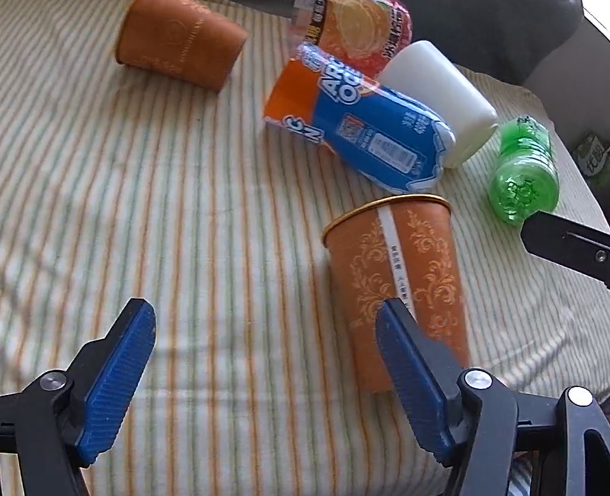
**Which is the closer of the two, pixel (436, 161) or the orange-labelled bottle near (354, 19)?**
Pixel (436, 161).

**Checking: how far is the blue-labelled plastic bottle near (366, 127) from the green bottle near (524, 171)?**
~5.8 in.

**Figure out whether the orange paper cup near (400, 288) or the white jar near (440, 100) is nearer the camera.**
The orange paper cup.

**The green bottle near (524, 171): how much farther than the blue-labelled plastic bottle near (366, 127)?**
~1.6 in.

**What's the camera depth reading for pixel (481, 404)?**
~2.8 in.

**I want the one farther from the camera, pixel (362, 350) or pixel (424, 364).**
Pixel (362, 350).

